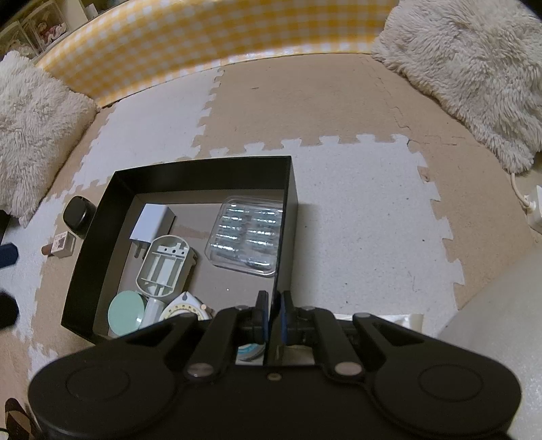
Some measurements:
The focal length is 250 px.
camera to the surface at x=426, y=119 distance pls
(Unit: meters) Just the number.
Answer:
0.301
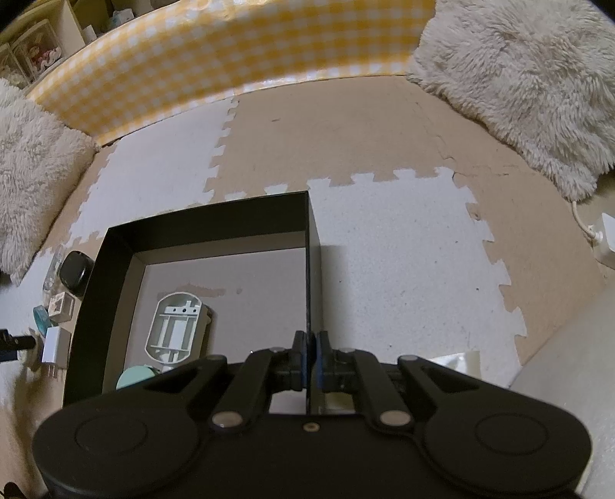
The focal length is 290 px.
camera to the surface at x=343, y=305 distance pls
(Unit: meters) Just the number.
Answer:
0.233
